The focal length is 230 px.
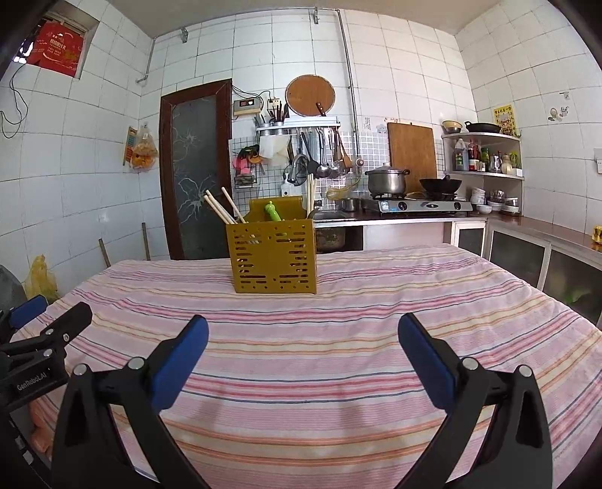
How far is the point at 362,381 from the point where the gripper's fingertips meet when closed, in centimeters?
12.7

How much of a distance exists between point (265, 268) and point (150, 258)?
1.872 meters

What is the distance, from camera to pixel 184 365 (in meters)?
0.076

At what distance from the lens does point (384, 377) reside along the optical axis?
193mm

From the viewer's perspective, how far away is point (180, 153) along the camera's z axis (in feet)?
5.166

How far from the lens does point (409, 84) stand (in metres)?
1.455

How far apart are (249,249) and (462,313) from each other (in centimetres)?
35.6

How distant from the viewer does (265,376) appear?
0.210 m

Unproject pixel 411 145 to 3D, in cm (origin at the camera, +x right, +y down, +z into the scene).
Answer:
(86.4, -80.1, 157.0)

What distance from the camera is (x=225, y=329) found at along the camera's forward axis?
29.4 centimetres

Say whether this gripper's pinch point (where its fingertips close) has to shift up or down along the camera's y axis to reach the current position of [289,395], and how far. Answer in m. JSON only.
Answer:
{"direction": "down", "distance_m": 0.101}

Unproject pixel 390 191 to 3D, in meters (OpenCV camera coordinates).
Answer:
(0.518, -0.326, 1.267)

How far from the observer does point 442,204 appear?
1212 millimetres

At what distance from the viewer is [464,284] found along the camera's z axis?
342 mm

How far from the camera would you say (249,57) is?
1372 millimetres

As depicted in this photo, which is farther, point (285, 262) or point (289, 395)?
point (285, 262)

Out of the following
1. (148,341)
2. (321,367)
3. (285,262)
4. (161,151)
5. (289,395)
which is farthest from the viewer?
(161,151)

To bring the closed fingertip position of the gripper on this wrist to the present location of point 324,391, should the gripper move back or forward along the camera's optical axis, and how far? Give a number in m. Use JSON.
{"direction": "forward", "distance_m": 0.056}

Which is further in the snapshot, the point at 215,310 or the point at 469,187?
the point at 469,187

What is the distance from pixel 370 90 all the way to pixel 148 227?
216.4 cm

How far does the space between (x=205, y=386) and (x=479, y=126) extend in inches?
82.70

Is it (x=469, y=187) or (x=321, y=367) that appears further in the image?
(x=469, y=187)

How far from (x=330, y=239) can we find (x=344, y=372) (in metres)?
1.055

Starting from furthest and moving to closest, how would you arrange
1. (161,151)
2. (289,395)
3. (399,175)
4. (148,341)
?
1. (161,151)
2. (399,175)
3. (148,341)
4. (289,395)

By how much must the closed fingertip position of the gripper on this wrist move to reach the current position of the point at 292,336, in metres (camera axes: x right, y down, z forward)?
(-0.013, 0.076, 0.148)

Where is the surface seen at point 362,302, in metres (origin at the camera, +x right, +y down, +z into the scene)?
(0.093, 0.086, 0.341)

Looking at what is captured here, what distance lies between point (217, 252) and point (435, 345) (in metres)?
1.859
